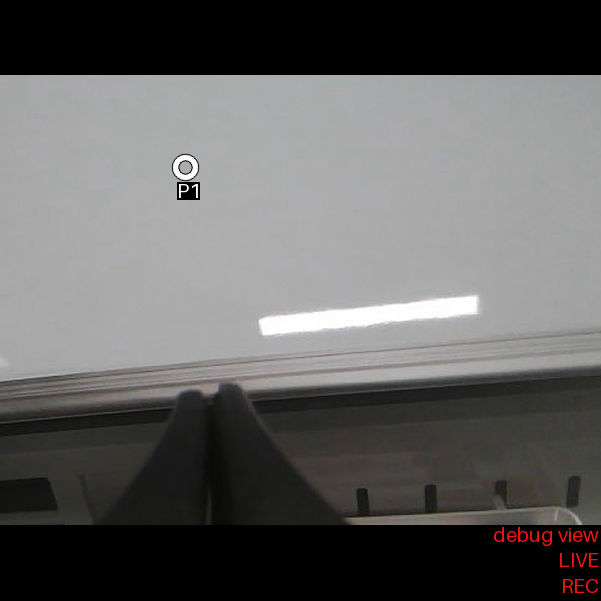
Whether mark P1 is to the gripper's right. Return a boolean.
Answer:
False
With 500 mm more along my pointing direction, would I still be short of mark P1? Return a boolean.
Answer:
False
